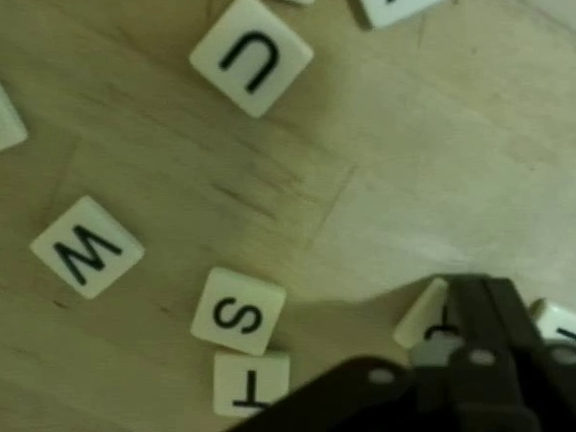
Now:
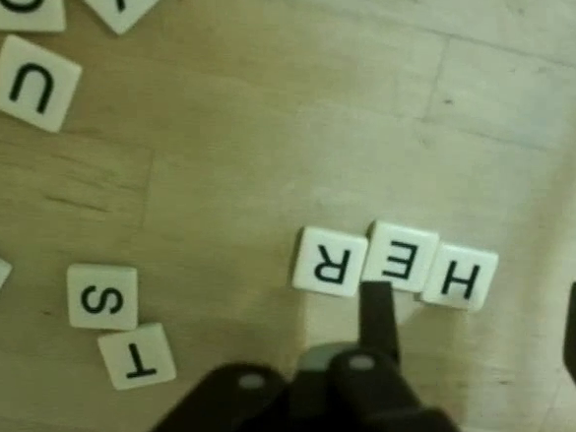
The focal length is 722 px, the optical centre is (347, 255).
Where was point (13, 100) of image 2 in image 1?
[222, 69]
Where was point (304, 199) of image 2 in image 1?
[502, 265]
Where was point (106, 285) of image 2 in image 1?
[248, 301]
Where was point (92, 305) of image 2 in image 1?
[223, 318]
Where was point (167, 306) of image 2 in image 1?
[305, 339]
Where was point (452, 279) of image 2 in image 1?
out of view
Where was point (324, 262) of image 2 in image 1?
hidden
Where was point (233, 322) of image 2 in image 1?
hidden
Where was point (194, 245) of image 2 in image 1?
[359, 281]
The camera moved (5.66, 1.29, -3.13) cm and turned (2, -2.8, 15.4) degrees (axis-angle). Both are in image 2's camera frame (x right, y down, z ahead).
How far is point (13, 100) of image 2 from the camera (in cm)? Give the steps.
In image 1: (222, 69)
Lens distortion: small
Without the rotation = (222, 69) rotated by (-2, 2.8, -15.4) degrees = (218, 131)
Shift in x = 218 - 13 = 205 px
Pixels from centre = 218 - 347 = -129 px
Depth = (focal length · move right - pixels from centre · move ahead) / shift = (722 · 5.66 - (-129) · (-3.13)) / 205 = (4086.52 - 403.77) / 205 = 3682.75 / 205 = 18.0 cm
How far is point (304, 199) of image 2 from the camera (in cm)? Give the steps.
In image 1: (502, 265)
Lens distortion: small
Without the rotation = (502, 265) rotated by (-2, 2.8, -15.4) degrees = (539, 243)
Shift in x = 539 - 304 = 235 px
Pixels from centre = 539 - 347 = 192 px
Depth = (focal length · move right - pixels from centre · move ahead) / shift = (722 · 5.66 - 192 · (-3.13)) / 235 = (4086.52 - (-600.96)) / 235 = 4687.48 / 235 = 19.9 cm
